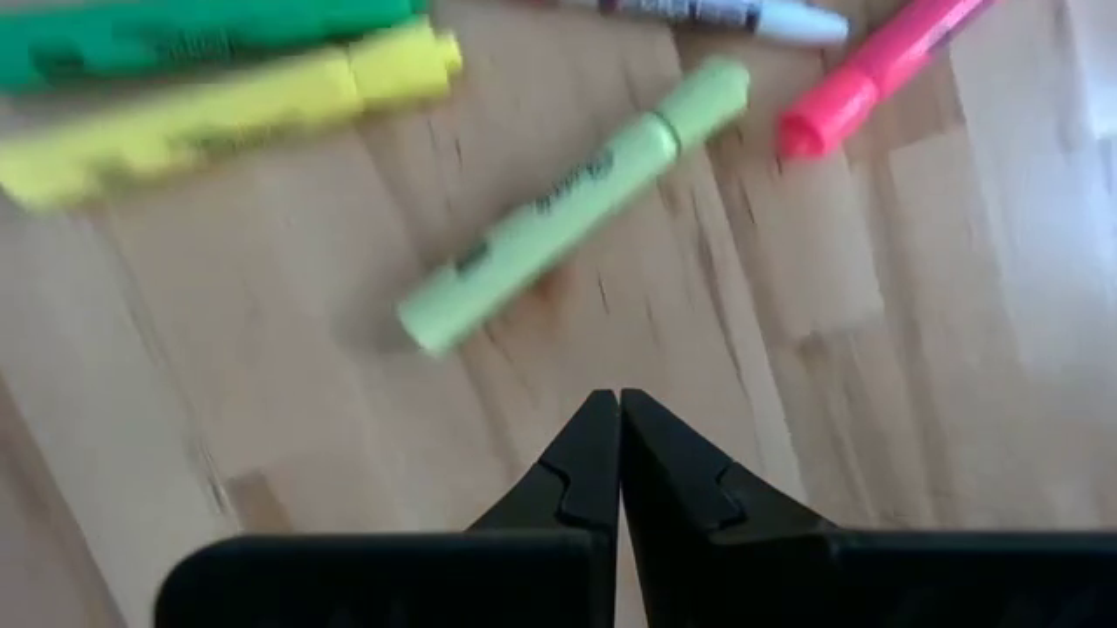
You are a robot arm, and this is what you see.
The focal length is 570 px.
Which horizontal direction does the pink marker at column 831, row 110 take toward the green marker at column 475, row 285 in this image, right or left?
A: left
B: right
A
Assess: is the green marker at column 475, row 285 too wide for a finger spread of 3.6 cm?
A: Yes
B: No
B
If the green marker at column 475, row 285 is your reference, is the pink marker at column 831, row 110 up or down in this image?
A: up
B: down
A
